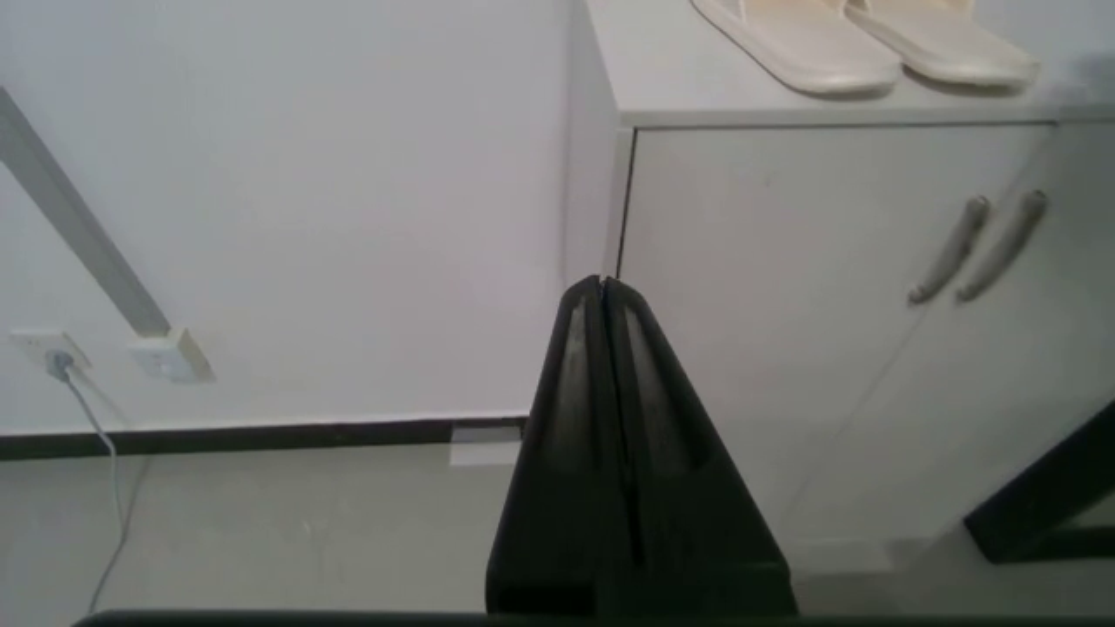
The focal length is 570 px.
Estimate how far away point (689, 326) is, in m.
0.469
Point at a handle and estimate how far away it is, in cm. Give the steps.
Position in the image: (1007, 249)
Edge pixels: (967, 302), (1044, 194)
Span in pixels = sqrt((1044 - 967)**2 + (302 - 194)**2) = 133 px
True span ~ 10.0 cm
Distance = focal length * true span / span in pixels = 570 * 10.0 / 133 = 42.9 cm
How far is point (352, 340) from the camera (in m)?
0.896
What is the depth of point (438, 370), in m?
0.960
